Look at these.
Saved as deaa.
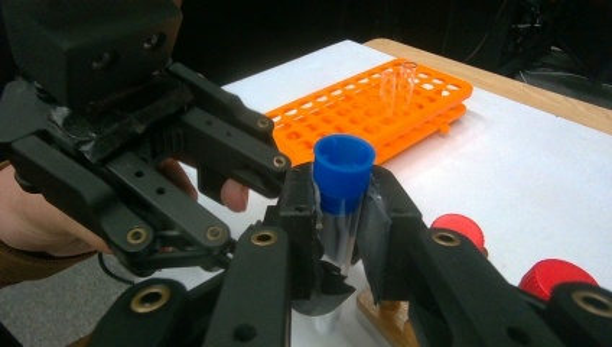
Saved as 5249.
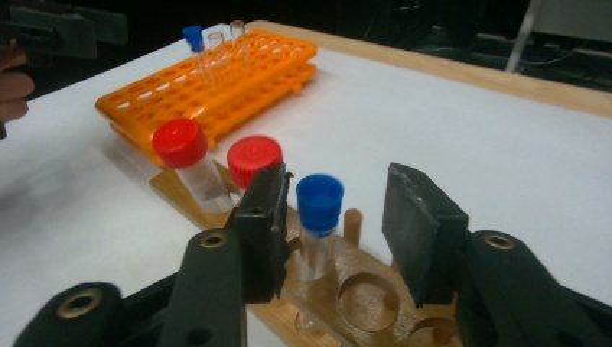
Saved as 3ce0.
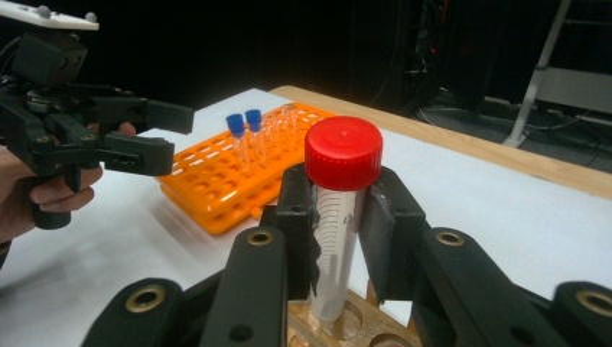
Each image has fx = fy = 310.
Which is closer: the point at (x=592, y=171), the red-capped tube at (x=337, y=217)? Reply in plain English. The red-capped tube at (x=337, y=217) sits closer.
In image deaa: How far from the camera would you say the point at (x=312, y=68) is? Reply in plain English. About 55.3 cm.
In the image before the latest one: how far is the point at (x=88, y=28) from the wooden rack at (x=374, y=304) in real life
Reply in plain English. roughly 24.1 cm
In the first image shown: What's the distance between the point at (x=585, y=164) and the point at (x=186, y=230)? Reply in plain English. I get 40.5 cm.
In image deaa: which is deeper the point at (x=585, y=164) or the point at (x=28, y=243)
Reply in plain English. The point at (x=585, y=164) is further away.
